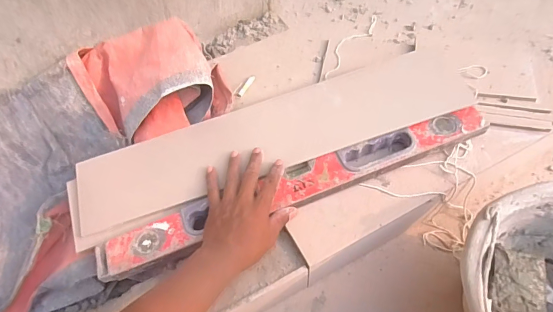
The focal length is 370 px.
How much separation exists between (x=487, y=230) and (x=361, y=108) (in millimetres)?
232

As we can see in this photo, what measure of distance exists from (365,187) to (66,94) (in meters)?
0.488

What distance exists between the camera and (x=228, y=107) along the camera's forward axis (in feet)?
2.001

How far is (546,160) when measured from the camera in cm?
64.2

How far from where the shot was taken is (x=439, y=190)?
53.0cm

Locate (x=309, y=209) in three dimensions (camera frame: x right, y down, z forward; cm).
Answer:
(4.6, 7.6, 52.6)

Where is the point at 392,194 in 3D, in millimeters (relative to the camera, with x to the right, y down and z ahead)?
(165, 54, 533)

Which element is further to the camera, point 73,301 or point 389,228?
point 73,301

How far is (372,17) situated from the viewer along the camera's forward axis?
28.86 inches

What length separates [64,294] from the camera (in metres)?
0.608

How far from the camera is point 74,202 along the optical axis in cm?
54.9

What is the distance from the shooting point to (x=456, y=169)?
0.538 meters

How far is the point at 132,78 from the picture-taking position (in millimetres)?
584

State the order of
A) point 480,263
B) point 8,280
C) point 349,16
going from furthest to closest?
point 349,16 → point 8,280 → point 480,263

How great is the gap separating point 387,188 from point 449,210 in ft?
0.483

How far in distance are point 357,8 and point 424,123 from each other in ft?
1.064

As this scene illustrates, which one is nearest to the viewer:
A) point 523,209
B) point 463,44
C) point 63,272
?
point 523,209

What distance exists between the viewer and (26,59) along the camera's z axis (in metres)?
0.598

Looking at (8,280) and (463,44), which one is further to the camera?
(463,44)

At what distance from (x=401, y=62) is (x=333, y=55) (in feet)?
0.397

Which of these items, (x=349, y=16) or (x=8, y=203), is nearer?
(x=8, y=203)

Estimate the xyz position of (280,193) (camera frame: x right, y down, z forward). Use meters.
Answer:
(0.006, 0.052, 0.518)

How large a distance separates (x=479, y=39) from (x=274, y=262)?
54.0 cm
